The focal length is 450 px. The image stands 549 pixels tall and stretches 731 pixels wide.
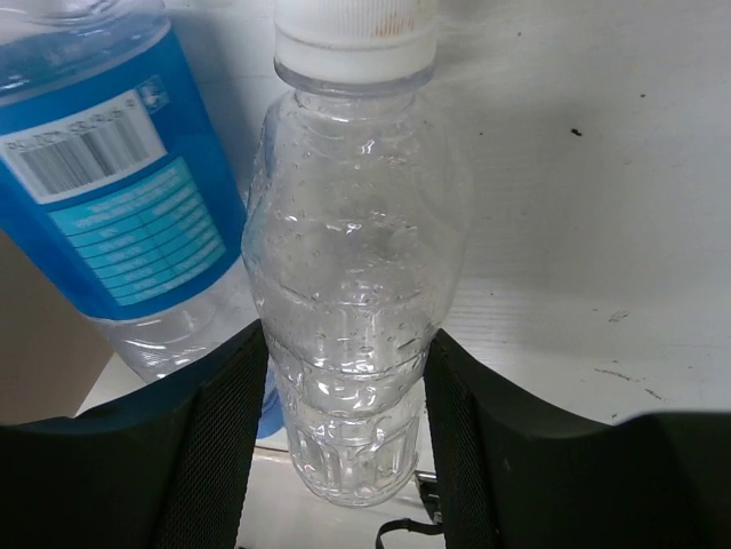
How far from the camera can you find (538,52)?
110 millimetres

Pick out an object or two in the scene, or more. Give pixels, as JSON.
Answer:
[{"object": "blue-labelled bottle", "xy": [120, 206]}, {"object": "plain clear bottle", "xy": [355, 245]}]

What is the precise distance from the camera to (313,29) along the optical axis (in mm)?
94

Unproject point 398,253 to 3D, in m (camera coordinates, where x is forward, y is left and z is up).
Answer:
(0.114, -0.008, 0.007)

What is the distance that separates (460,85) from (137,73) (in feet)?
0.263

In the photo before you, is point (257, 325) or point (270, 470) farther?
point (270, 470)

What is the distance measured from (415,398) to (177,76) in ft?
0.384

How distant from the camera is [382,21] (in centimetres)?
9.3

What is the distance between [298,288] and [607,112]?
0.306ft

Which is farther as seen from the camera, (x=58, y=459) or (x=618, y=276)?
(x=618, y=276)

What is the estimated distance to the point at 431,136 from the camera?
12.5 cm

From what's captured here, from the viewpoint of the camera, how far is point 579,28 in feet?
0.343

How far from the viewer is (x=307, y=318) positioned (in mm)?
118

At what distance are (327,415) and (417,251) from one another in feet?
0.199

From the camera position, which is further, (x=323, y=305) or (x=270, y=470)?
(x=270, y=470)

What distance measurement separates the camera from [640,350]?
179mm

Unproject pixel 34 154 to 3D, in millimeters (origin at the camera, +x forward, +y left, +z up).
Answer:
(95, 71, 27)

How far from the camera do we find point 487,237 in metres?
0.157
